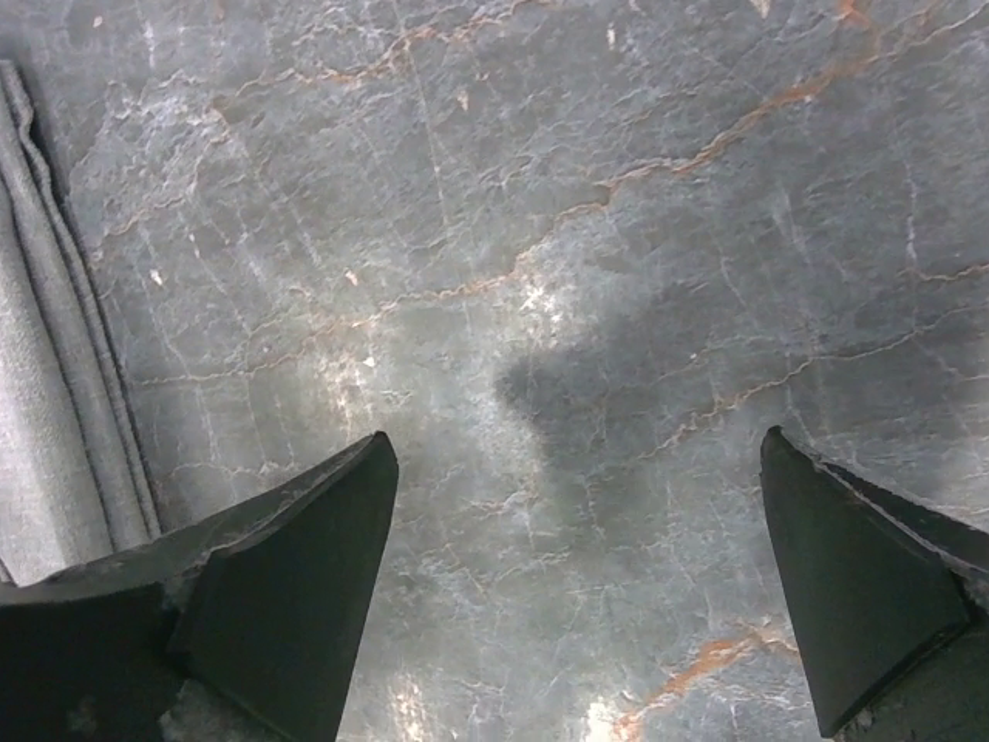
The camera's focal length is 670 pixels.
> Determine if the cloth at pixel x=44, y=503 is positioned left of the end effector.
yes
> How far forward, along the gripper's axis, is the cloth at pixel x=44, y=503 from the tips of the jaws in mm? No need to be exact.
34 millimeters
